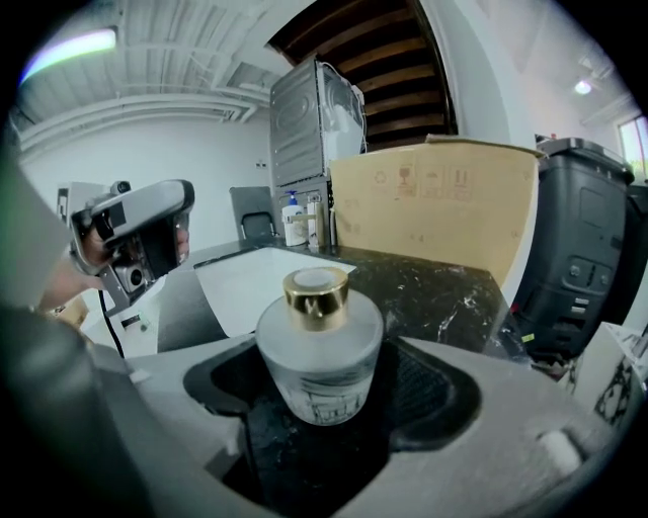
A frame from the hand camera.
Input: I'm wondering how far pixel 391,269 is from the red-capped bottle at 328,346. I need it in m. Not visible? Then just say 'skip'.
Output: skip
Input: How far are pixel 328,200 and pixel 406,283 from each other? I need it in m.
Output: 0.702 meters
